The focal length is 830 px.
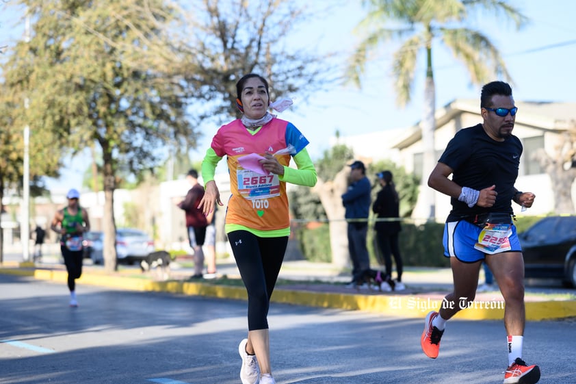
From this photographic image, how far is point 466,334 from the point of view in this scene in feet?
28.8

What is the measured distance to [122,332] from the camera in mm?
9258

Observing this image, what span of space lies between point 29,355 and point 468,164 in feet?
14.5

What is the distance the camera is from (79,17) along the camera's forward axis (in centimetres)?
1955

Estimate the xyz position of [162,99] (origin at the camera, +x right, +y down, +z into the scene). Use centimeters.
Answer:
(-310, -228, 2053)

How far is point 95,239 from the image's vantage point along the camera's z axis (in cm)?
3353

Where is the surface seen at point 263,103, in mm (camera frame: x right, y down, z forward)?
(-160, -585, 5469)

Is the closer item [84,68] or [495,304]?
[495,304]

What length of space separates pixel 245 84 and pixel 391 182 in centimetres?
860

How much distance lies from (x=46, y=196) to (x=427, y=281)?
77.0ft

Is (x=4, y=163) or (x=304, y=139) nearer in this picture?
(x=304, y=139)

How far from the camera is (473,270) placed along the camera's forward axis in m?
5.54

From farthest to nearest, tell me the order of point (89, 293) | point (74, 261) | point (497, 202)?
point (89, 293), point (74, 261), point (497, 202)

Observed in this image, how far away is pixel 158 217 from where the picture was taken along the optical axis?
2243 inches

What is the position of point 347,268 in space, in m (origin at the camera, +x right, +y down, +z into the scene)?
(1.71, 2.21, 23.97)

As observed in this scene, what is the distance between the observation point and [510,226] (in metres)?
5.38

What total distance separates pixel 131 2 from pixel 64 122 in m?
4.86

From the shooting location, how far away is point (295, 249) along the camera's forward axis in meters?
34.1

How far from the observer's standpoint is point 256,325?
5188mm

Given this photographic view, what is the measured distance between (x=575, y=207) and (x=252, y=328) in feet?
81.5

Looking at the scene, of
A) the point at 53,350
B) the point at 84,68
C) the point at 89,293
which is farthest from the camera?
the point at 84,68

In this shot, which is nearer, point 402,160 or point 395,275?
point 395,275

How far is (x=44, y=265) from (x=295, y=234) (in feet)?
31.4
